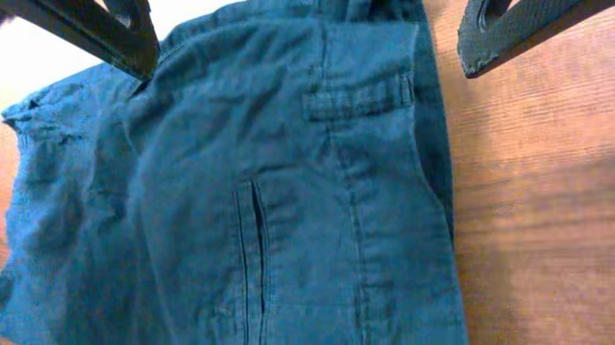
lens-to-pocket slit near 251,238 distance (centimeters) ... 17.8
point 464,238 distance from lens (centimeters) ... 14.8
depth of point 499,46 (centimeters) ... 7.6
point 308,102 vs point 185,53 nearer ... point 308,102
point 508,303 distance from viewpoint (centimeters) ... 13.8
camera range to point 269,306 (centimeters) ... 16.6
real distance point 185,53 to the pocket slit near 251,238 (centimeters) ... 13.6
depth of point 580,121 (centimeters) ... 12.7
